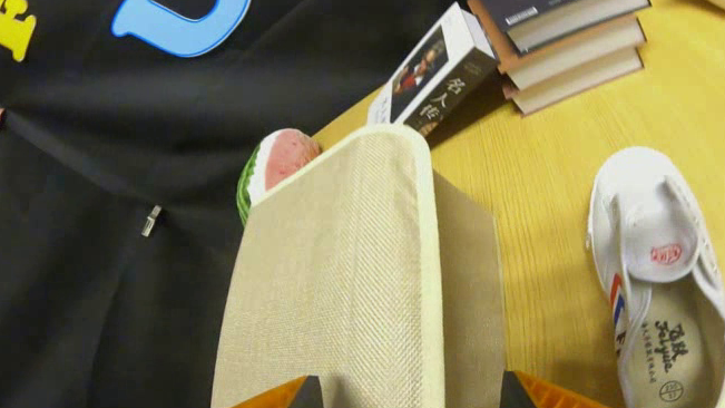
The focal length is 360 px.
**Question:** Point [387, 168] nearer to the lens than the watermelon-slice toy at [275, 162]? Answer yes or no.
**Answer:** yes

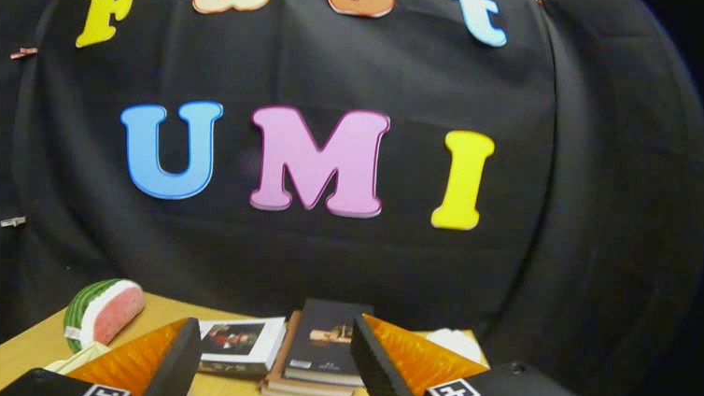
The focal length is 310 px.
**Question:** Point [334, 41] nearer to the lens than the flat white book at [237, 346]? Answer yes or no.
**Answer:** no

